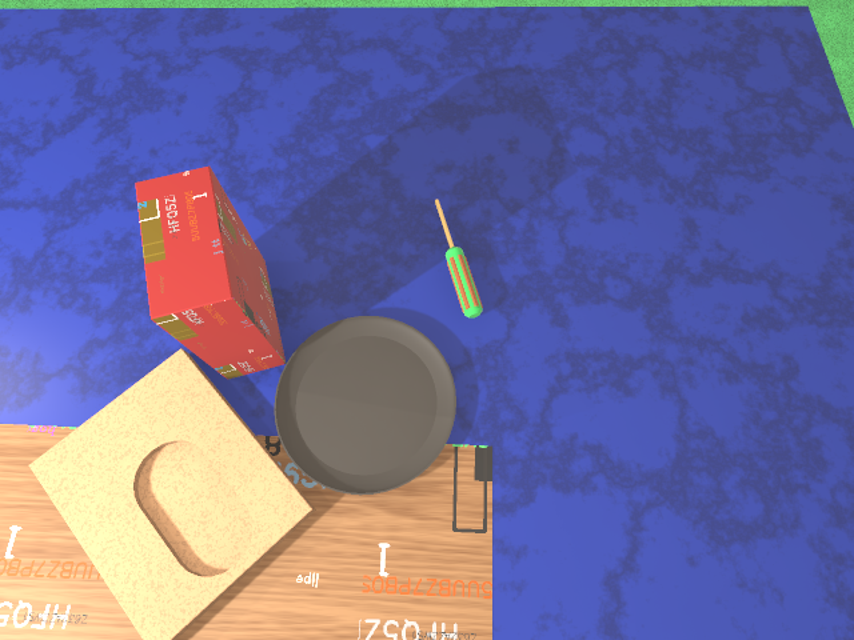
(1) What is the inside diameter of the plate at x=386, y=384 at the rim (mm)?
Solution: 132 mm
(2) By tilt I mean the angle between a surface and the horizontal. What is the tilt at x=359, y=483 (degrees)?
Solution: 26 deg
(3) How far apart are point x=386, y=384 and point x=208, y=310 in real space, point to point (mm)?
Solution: 151 mm
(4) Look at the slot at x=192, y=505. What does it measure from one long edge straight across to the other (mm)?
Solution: 53 mm
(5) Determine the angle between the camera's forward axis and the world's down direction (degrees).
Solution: 21 deg
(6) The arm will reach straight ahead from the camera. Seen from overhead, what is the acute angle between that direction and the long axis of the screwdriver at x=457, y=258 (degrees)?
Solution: 17 deg
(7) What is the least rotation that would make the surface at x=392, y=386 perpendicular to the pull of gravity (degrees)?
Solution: 0 deg
